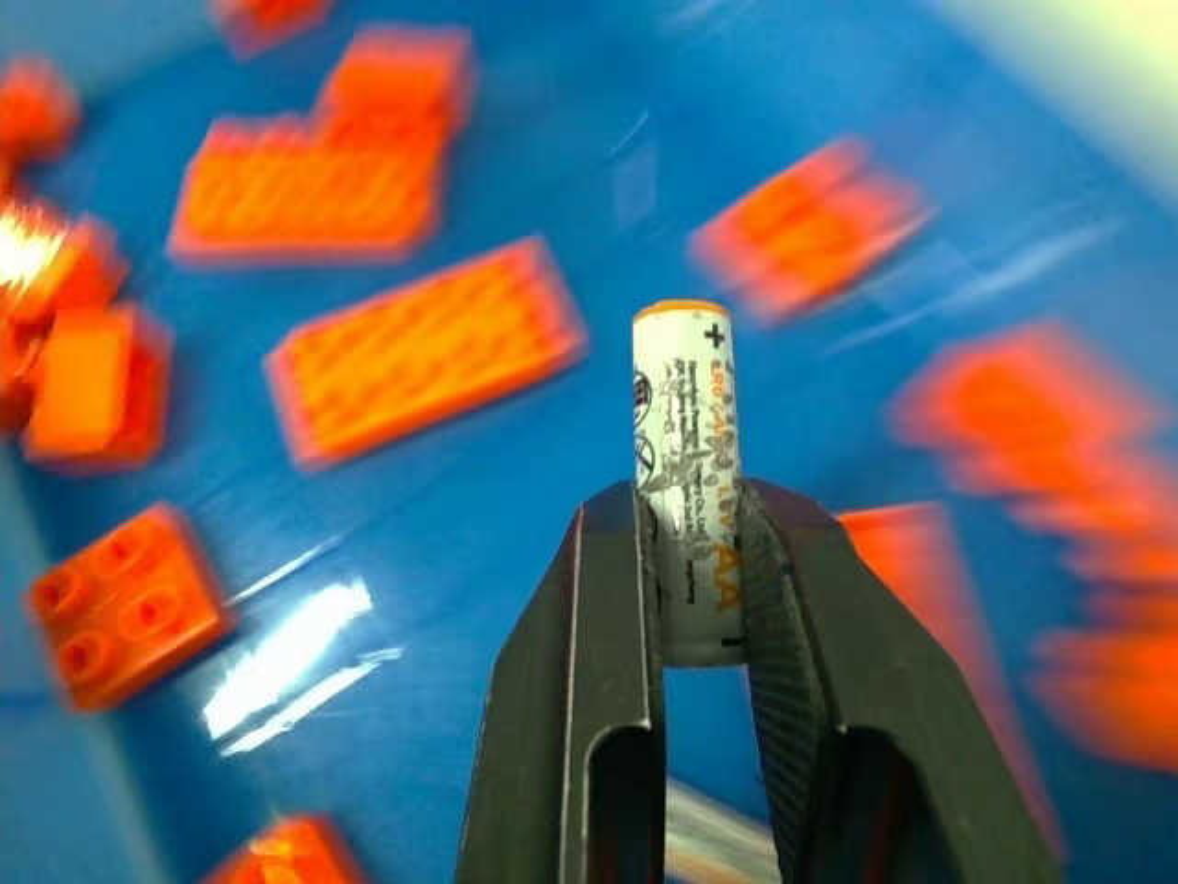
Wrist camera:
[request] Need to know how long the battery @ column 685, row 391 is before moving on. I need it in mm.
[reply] Around 49 millimetres
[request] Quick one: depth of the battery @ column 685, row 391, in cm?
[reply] Around 10 centimetres
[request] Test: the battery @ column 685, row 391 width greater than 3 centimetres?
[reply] No
